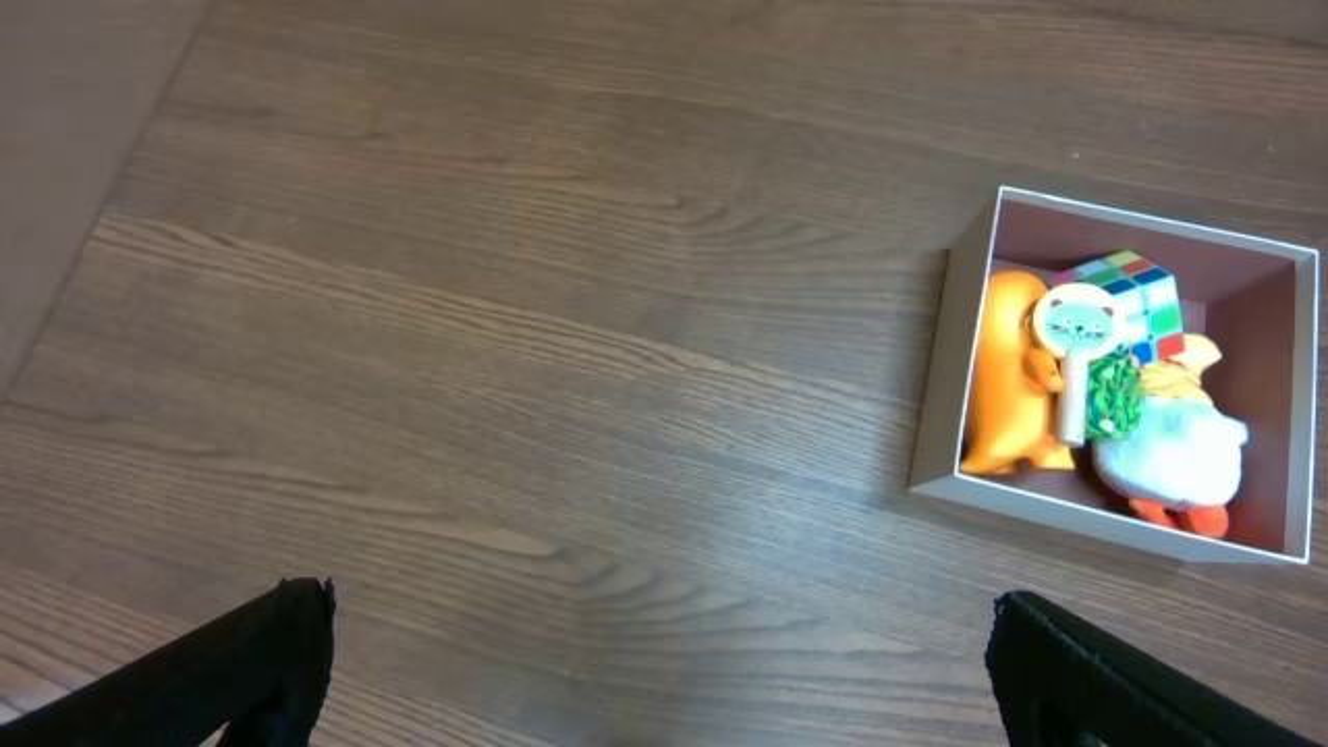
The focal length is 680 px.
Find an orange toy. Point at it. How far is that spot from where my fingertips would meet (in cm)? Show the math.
Where the fingertips would meet: pixel (660, 614), depth ≈ 9.5 cm
Orange toy: pixel (1017, 384), depth ≈ 42.2 cm
Ahead = object depth - fingertip depth = 42.2 - 9.5 = 32.7 cm
Right of the fingertips ≈ 22.1 cm
Down from the fingertips ≈ -2.8 cm
Distance = sqrt(ahead^2 + right^2 + down^2) = sqrt(32.7^2 + 22.1^2 + (-2.8)^2) = 39.6 cm
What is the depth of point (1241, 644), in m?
0.43
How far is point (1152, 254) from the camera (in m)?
0.44
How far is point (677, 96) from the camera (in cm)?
56.0
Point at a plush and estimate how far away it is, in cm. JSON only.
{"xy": [1173, 465], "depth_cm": 39.7}
